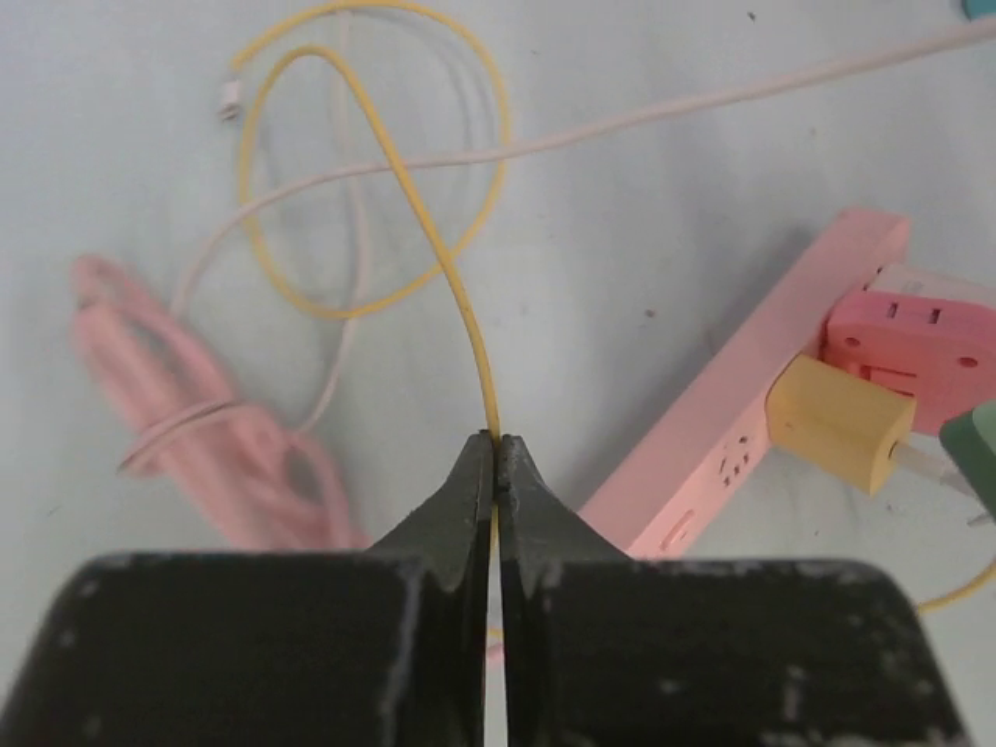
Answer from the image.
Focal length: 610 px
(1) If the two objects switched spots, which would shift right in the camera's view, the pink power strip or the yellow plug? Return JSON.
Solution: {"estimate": "the pink power strip"}
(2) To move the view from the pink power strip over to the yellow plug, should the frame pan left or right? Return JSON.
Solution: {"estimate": "right"}
